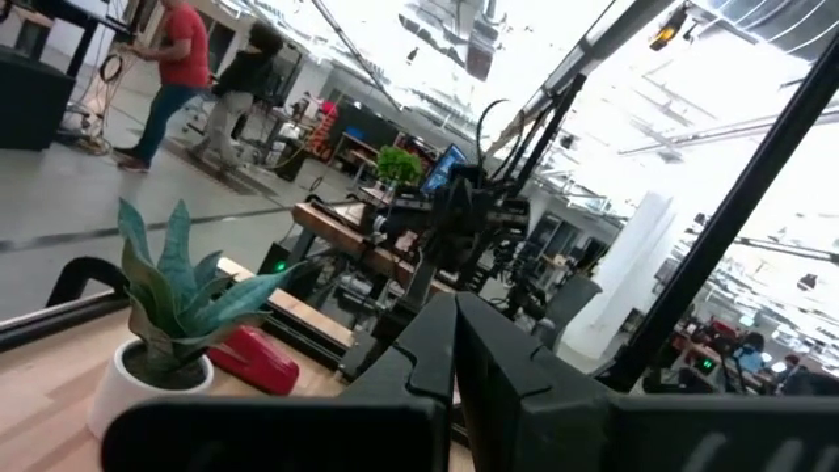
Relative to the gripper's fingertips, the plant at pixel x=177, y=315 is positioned 0.25 m left, 0.15 m down and 0.26 m forward.
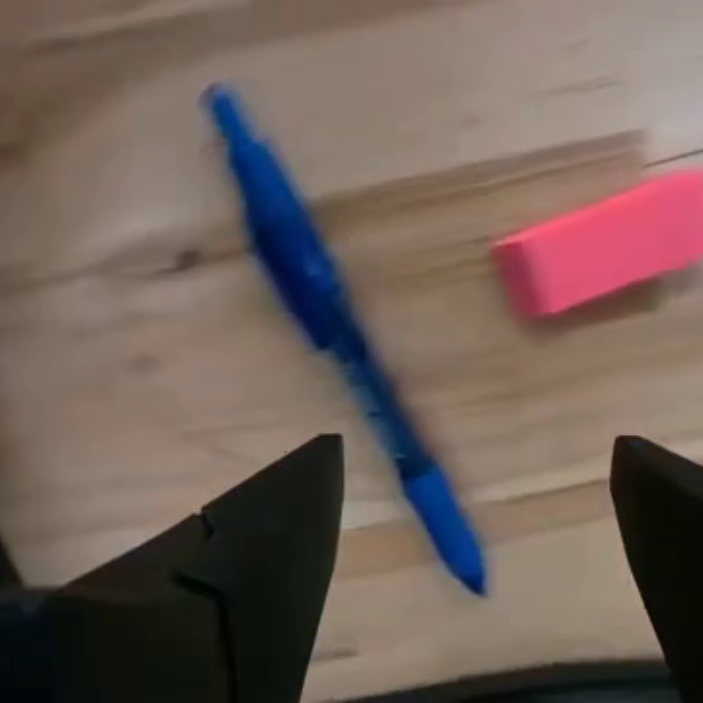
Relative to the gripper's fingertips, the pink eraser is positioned 0.03 m right, 0.03 m up and 0.06 m forward.
